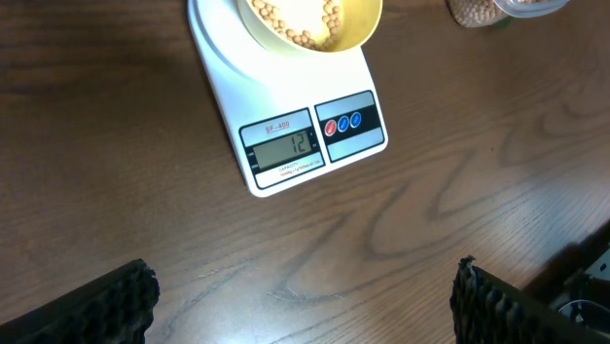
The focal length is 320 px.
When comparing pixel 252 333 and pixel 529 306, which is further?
pixel 252 333

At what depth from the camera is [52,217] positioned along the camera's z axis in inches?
8.85

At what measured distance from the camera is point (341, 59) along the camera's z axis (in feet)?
0.988

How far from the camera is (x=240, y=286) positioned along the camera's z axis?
0.269 m

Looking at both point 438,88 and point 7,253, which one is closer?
point 7,253

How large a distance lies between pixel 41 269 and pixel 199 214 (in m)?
0.111

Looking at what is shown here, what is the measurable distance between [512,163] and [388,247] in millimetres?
225

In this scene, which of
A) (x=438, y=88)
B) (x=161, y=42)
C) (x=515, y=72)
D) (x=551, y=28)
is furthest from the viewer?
(x=551, y=28)

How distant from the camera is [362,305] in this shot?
310mm

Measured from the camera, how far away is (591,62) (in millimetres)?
513

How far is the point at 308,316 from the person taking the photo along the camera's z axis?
28.9 centimetres

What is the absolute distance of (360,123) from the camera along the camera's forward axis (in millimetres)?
309

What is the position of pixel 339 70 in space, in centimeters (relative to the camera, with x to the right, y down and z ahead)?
(3.2, -9.6, 30.0)

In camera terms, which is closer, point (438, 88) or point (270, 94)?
point (270, 94)

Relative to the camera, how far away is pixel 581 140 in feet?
1.575

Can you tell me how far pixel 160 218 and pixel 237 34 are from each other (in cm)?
15.9

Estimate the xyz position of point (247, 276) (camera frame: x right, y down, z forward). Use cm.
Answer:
(-4.9, 8.9, 27.2)

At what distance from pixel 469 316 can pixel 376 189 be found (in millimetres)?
243

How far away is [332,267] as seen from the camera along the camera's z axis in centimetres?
30.2

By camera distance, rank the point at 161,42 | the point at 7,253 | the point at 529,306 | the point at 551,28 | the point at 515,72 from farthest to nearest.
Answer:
the point at 551,28 > the point at 515,72 > the point at 161,42 > the point at 7,253 > the point at 529,306

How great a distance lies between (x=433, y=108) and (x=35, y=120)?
37.7 centimetres

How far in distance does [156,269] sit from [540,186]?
0.483 meters

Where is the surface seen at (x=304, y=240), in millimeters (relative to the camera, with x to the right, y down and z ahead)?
(-1, 63, 294)
